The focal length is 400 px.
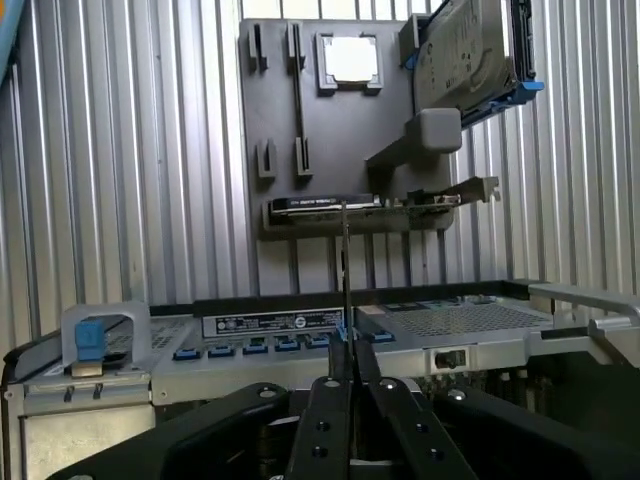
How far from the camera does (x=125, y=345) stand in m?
0.261

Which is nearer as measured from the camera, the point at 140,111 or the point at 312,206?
the point at 312,206

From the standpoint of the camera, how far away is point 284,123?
38.6 cm

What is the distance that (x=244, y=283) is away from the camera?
15.29 inches

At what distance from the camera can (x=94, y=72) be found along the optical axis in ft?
1.193

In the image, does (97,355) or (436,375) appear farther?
(436,375)

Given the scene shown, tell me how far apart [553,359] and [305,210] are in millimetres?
278

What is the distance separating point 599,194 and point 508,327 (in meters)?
0.293

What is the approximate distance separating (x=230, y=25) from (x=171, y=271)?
0.248 meters

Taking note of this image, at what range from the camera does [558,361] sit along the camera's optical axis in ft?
1.207

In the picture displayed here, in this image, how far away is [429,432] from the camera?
8.2 cm

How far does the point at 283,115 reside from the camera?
1.266ft

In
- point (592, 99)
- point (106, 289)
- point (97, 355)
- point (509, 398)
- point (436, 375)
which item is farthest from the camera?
point (592, 99)

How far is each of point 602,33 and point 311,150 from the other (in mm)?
384

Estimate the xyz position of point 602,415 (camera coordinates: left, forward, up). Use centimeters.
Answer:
(-23.3, 32.0, -14.1)

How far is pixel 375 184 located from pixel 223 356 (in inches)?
9.43

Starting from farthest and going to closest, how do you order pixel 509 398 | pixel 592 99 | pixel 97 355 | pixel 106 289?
1. pixel 592 99
2. pixel 509 398
3. pixel 106 289
4. pixel 97 355

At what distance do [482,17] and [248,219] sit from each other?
10.18 inches

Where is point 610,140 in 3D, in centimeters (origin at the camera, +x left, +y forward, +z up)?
(-34.6, 46.2, 12.4)

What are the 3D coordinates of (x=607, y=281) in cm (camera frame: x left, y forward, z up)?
(-33.9, 45.8, -4.3)

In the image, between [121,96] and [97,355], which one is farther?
[121,96]

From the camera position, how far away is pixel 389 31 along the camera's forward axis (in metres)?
0.403

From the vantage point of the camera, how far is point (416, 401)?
9.8 cm
